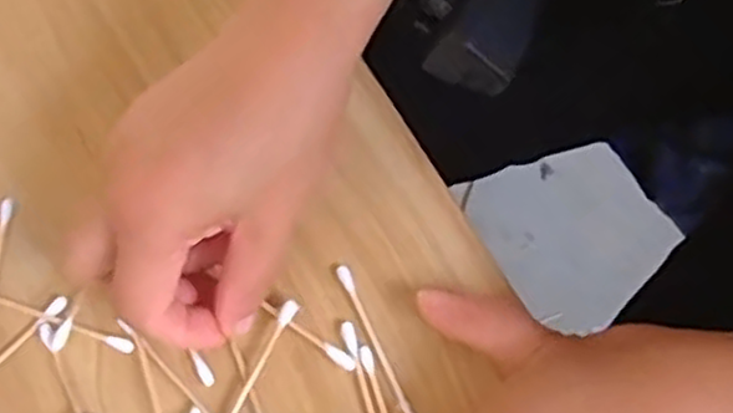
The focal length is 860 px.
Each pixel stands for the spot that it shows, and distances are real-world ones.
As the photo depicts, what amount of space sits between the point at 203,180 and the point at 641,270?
2.189 ft

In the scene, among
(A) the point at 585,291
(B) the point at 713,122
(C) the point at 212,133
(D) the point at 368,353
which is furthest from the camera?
(A) the point at 585,291

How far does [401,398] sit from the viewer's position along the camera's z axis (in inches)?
12.39

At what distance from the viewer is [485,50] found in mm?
300

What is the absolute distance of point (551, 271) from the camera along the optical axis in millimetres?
883

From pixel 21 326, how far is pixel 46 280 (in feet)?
0.065

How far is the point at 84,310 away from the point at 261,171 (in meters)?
0.106

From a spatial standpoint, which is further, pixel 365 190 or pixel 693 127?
pixel 693 127

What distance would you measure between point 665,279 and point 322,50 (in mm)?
218

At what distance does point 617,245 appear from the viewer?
2.859ft

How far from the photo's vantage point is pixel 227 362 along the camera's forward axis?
32.1cm

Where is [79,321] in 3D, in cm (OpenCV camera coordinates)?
(-10.9, 4.4, 32.3)

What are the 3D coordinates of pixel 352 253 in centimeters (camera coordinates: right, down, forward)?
(-0.5, 1.8, 33.6)

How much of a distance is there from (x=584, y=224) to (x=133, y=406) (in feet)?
2.155

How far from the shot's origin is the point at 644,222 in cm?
87.2

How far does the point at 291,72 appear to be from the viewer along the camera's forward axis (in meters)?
0.270

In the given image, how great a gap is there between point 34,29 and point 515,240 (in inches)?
24.45

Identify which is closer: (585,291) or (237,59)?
(237,59)

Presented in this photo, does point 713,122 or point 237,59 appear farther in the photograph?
point 713,122

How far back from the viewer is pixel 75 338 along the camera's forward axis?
0.323 meters

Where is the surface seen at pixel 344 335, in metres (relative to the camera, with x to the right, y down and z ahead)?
(-0.008, 0.048, 0.323)

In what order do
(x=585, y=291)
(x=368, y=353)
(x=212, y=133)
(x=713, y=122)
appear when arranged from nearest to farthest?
1. (x=212, y=133)
2. (x=368, y=353)
3. (x=713, y=122)
4. (x=585, y=291)

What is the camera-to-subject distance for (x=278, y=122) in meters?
0.270
